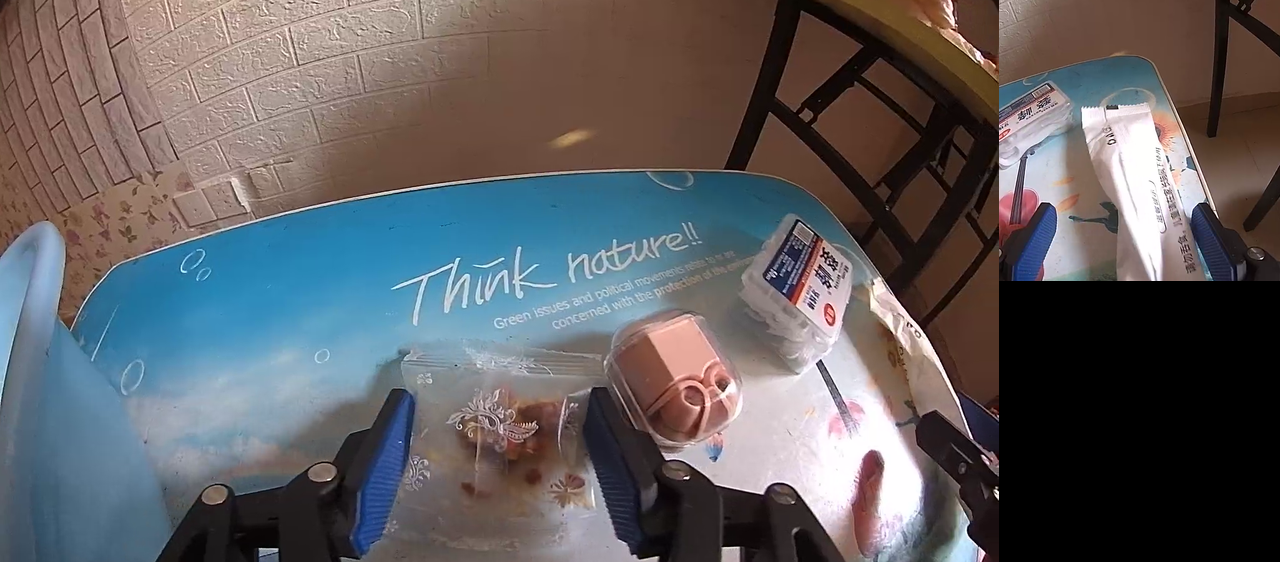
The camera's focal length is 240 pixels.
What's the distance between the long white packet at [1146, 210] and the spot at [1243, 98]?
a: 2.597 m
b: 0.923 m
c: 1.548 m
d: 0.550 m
b
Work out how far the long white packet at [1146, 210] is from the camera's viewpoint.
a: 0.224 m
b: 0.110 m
b
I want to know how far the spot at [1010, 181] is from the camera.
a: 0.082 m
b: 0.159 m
b
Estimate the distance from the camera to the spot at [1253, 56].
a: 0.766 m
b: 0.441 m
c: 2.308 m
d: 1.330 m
a
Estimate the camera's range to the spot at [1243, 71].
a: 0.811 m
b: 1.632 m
a
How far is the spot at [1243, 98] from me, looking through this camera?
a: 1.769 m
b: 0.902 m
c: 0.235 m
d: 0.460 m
b
